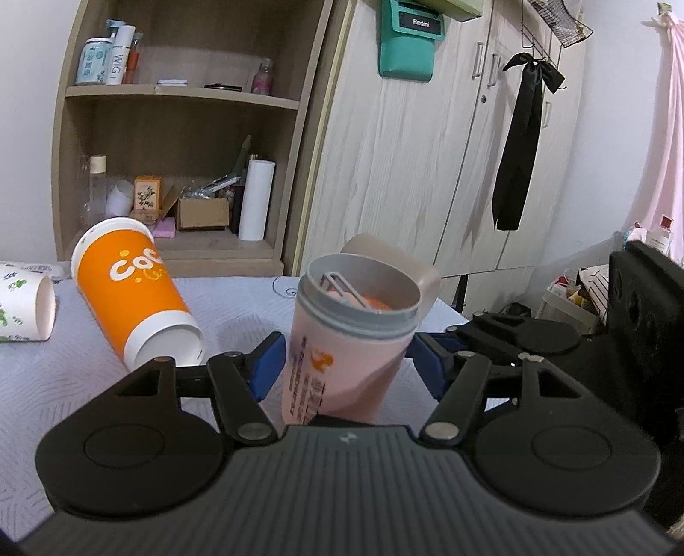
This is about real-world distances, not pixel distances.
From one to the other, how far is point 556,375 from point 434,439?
0.05 m

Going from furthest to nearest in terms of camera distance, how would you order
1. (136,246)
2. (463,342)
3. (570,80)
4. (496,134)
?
(570,80) → (496,134) → (136,246) → (463,342)

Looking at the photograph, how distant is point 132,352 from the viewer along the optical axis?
0.513 ft

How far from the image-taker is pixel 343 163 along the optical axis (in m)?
0.59

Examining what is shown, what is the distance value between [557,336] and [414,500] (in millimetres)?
158

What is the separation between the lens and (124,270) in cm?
18.6

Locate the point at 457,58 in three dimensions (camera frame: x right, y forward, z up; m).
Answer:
(0.255, 0.590, 0.475)

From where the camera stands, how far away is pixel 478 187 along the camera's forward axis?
0.80 meters

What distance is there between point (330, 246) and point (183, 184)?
44.0 cm

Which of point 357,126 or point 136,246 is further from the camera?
point 357,126

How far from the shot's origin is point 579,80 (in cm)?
90.5

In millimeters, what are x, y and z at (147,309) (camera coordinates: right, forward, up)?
(-124, 171, -28)

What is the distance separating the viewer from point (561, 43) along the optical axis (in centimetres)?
66.1

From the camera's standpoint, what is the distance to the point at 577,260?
1101 millimetres

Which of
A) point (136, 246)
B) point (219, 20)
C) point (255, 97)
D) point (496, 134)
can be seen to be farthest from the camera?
point (496, 134)

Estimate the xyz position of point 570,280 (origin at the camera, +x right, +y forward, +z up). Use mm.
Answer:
(814, 952, -56)

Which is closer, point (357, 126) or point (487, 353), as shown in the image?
point (487, 353)

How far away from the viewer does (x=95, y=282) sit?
18.2 centimetres

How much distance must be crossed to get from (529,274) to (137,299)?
4.714ft

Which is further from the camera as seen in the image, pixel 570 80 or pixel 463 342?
pixel 570 80

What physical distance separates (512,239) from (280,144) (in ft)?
2.83

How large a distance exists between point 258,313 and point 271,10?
0.80 metres

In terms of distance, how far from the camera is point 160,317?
16.9 cm
